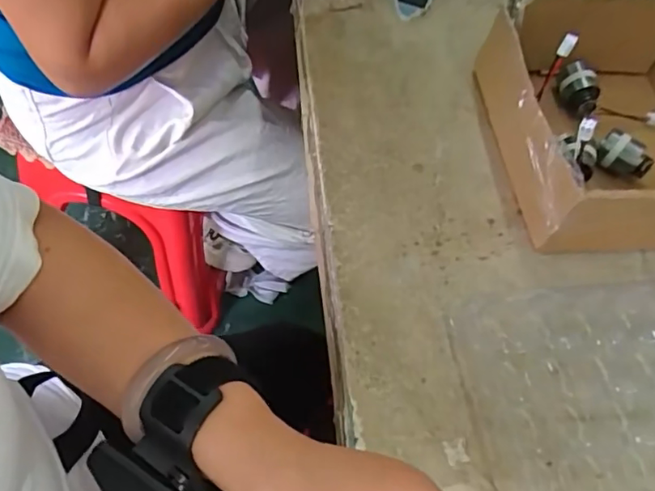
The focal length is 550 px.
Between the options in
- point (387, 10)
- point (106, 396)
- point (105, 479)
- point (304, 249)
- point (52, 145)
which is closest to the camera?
point (105, 479)

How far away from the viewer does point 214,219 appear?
0.891 m

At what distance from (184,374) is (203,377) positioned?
0.010m

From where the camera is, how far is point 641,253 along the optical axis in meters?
0.466

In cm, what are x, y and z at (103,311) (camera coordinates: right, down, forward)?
(-12.2, 3.7, 28.5)

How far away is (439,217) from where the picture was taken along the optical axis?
17.77 inches

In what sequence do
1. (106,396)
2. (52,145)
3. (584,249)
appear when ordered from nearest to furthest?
(106,396) → (584,249) → (52,145)

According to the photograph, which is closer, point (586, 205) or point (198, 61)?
point (586, 205)

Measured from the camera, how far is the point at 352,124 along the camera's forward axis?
494 mm

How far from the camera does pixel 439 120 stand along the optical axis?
1.659 ft

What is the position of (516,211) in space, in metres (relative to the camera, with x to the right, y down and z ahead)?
(0.150, -0.024, 0.471)

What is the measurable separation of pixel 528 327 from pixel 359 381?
125 millimetres

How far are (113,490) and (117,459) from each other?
0.59 inches

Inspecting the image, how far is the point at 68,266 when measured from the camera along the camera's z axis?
0.299 m

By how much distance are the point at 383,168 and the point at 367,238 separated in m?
0.072

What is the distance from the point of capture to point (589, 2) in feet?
1.641

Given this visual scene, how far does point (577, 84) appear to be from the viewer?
520 millimetres

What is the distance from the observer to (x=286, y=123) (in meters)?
0.692

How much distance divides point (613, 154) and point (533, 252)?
0.110m

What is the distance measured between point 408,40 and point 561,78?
142 millimetres

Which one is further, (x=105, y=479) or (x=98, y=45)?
(x=98, y=45)

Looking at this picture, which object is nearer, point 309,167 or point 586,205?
point 586,205

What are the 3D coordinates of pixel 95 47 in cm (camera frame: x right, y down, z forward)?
(-20.3, -17.0, 47.6)
